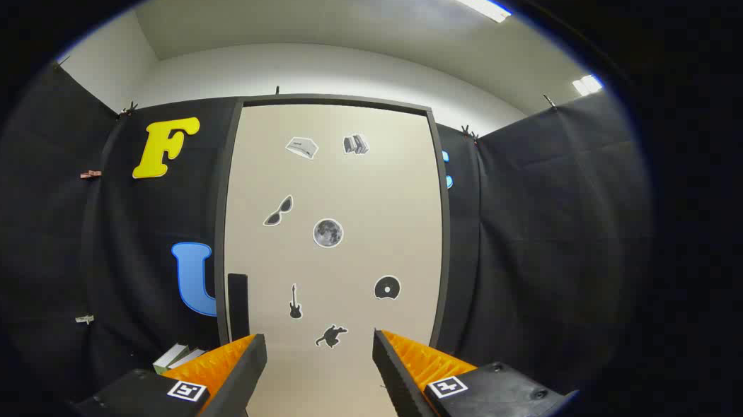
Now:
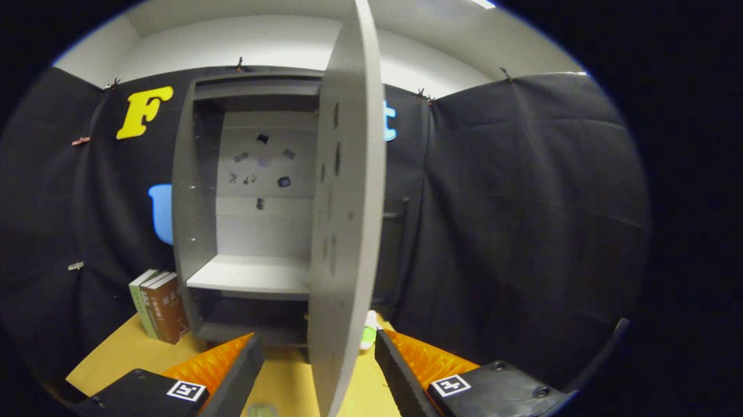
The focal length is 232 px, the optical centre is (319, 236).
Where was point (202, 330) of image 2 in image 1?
hidden
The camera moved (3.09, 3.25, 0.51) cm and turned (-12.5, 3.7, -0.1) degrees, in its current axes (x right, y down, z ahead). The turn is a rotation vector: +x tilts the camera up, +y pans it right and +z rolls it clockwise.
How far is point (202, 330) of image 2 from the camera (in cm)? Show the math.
Same point in image 1: hidden, so can't triangulate
Depth by eye: about 30.0 cm
